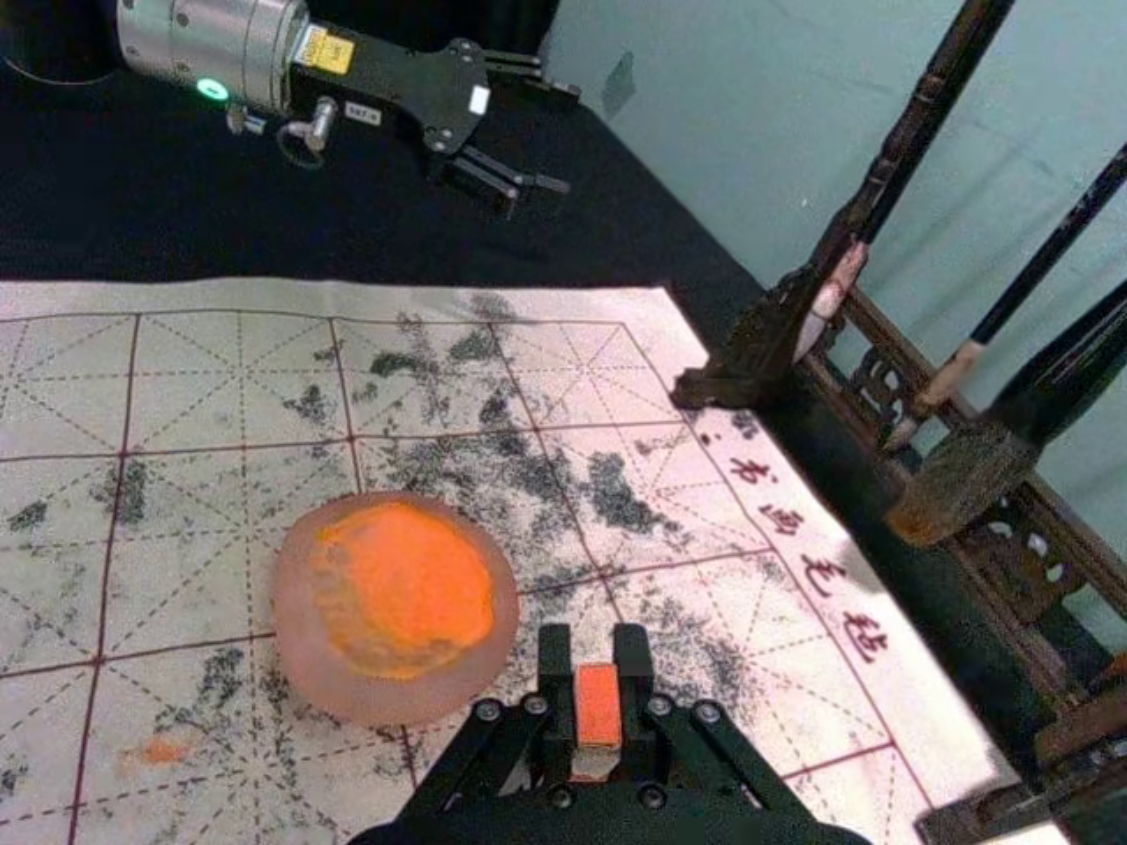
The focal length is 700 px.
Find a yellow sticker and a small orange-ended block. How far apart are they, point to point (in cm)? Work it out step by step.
Yellow sticker: pixel (323, 51), depth: about 34.3 cm
Small orange-ended block: pixel (596, 757), depth: about 13.8 cm
Gap across the image: about 28.1 cm
Depth gap = 34.3 - 13.8 = 20.5 cm
Total distance = sqrt(gap across the image^2 + depth gap^2) = sqrt(28.1^2 + 20.5^2) = 34.8 cm
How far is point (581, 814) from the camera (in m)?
0.10
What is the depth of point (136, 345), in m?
0.35
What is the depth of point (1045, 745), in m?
0.26
